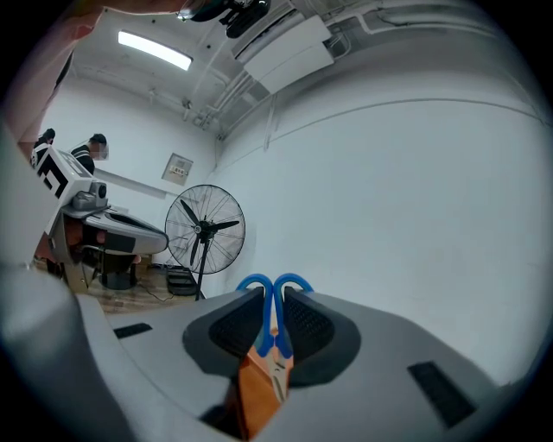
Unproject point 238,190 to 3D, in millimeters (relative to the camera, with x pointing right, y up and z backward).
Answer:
(-437, 371, -1433)

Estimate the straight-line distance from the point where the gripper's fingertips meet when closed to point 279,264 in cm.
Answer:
73.0

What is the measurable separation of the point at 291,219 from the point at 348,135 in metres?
0.66

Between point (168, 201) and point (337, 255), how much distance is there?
2.59 meters

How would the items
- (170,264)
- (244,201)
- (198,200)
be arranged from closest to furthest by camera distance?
1. (198,200)
2. (244,201)
3. (170,264)

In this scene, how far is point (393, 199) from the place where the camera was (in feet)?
1.53

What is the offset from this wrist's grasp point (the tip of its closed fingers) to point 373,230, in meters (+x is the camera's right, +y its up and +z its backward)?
(0.441, 0.021, -0.398)

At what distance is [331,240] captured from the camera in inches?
24.72

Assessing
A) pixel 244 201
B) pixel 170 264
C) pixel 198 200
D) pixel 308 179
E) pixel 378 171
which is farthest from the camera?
pixel 170 264

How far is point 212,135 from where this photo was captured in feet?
7.49

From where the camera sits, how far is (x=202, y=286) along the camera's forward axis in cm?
153.3

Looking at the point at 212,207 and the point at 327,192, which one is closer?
the point at 327,192

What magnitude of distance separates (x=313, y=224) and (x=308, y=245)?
0.389ft

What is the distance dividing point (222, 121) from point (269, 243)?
8.149 feet

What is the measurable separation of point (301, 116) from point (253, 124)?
100.0 cm

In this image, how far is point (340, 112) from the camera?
754mm

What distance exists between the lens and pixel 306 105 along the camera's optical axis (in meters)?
1.05

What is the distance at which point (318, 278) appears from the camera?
620mm

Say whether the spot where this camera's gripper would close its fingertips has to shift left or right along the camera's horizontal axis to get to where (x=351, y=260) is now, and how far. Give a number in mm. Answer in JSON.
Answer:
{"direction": "right", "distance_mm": 349}

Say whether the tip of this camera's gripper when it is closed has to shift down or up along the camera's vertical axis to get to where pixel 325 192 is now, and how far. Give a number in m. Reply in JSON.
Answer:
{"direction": "up", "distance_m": 0.230}

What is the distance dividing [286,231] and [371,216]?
1.607 ft

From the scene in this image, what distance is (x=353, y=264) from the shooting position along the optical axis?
526 millimetres

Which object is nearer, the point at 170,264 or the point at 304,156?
the point at 304,156

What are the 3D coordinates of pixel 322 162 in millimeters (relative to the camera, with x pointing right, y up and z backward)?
(297, 387, -771)

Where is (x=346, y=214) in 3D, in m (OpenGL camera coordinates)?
(0.351, 0.042, -0.605)

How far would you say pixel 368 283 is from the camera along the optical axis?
462 mm
